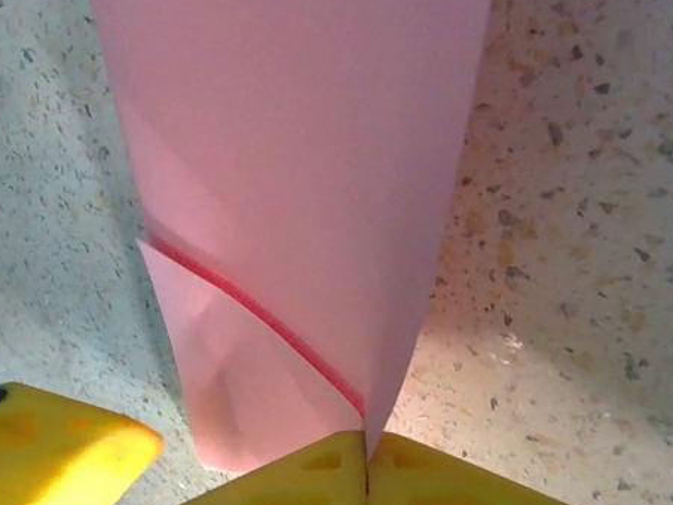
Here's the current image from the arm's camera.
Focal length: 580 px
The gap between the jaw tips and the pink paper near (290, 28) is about 3 in.
